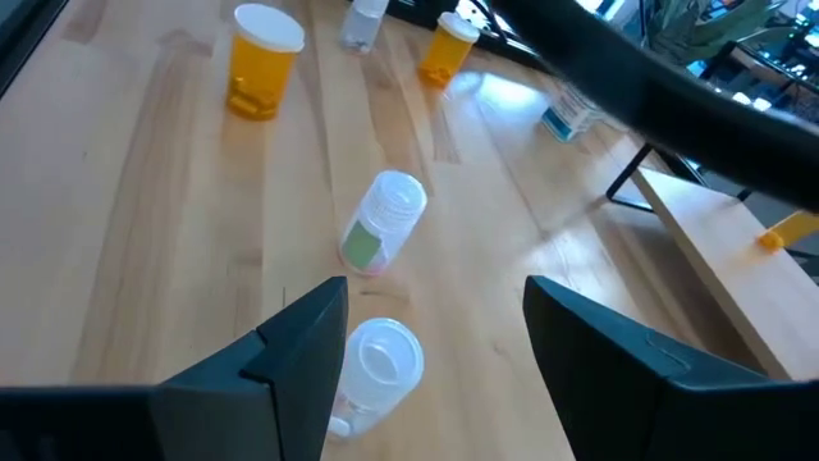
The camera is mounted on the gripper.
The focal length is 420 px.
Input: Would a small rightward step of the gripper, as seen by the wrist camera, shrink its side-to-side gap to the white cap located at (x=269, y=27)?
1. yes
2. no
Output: 2
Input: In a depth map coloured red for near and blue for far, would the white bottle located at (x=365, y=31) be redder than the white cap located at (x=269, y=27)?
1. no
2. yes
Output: 1
